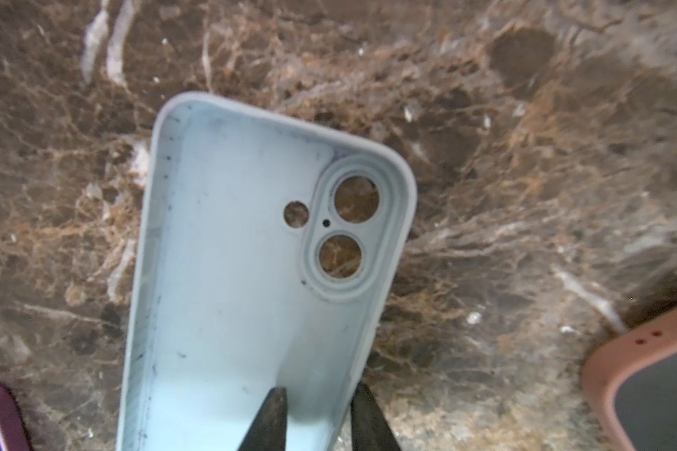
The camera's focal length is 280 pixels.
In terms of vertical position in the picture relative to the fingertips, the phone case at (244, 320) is further up.
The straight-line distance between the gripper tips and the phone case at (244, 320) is 3.6 cm.
